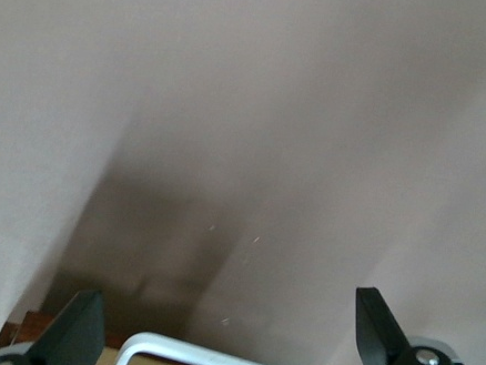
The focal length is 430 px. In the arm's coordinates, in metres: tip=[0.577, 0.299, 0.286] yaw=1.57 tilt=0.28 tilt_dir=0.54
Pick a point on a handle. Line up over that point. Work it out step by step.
Handle: pixel (143, 343)
Where the gripper would land: (202, 101)
Error right in the image: about -0.061 m
Error up in the image: about -0.157 m
Image right, in the arm's axes = (cos(yaw), sin(yaw)) = (cos(1.57), sin(1.57)) = (0.001, 1.000)
Image up, in the arm's axes = (-sin(yaw), cos(yaw)) = (-1.000, 0.001)
Move = error right * image right + error up * image up = -0.061 * (0.001, 1.000) + (-0.157) * (-1.000, 0.001) = (0.157, -0.061) m
Goal = tip + move = (0.577, 0.299) + (0.157, -0.061) = (0.734, 0.238) m
Distance to move = sqrt(0.157^2 + (-0.061)^2) = 0.168 m
Lined up before the move (within 0.02 m)? 0.168 >= 0.02, so no
